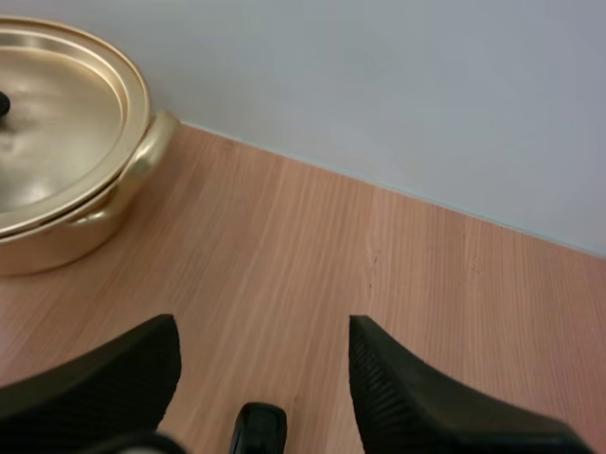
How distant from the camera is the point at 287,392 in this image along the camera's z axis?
221 mm

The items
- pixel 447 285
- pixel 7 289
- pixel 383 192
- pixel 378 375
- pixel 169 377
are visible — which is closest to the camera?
pixel 378 375

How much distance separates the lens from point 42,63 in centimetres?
23.0

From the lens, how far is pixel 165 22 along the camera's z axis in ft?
0.814

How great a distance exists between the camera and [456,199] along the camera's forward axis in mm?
315

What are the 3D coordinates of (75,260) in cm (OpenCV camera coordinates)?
(-15.2, 2.0, 24.0)

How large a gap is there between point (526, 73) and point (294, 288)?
19.7 centimetres

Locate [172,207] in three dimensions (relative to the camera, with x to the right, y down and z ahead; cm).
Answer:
(-9.9, -1.7, 27.4)

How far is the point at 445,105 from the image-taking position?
0.806 ft

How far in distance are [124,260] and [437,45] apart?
9.47 inches

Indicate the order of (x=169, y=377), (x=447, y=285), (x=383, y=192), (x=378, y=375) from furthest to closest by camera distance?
(x=383, y=192) → (x=447, y=285) → (x=169, y=377) → (x=378, y=375)

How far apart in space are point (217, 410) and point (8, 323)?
0.438 feet

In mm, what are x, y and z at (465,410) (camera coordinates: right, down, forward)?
(28, 32, 64)

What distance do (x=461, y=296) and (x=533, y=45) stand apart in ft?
0.562

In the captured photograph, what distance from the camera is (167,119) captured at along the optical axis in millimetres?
194

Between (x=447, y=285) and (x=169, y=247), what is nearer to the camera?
(x=169, y=247)

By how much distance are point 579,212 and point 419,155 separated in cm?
13.8

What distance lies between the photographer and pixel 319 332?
0.244 m

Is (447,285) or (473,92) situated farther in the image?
(447,285)

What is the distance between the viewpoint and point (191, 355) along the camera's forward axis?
22.2 cm

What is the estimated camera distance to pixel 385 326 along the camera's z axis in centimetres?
25.5

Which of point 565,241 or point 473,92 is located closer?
point 473,92

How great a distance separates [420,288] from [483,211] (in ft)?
0.330
